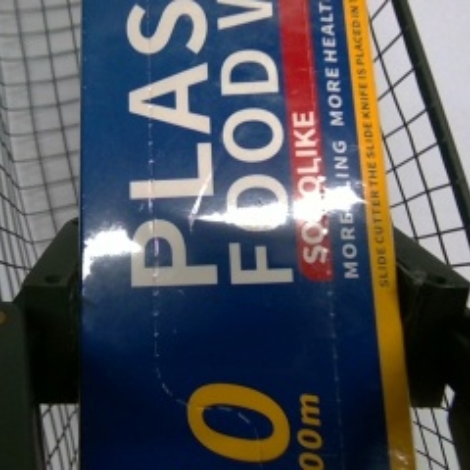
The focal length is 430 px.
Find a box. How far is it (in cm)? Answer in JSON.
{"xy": [245, 367], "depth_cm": 7.4}
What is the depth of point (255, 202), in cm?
7.9
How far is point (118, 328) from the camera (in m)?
0.076
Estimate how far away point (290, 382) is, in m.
0.073
